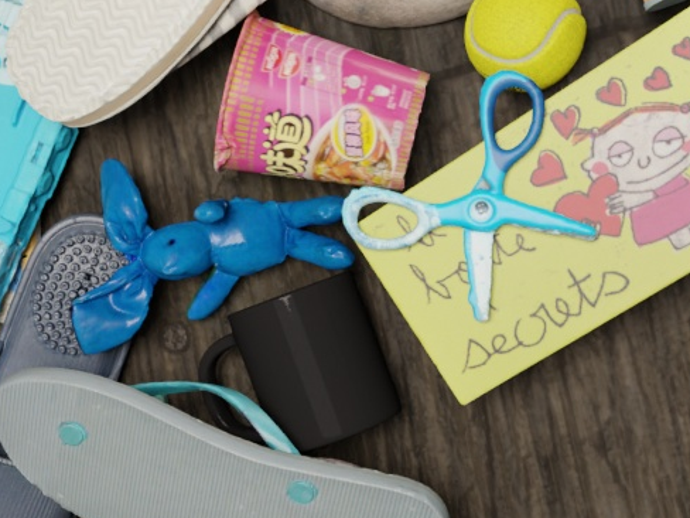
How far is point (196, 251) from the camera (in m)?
0.736
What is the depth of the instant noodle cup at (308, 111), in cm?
75.3
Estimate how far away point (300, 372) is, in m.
0.732
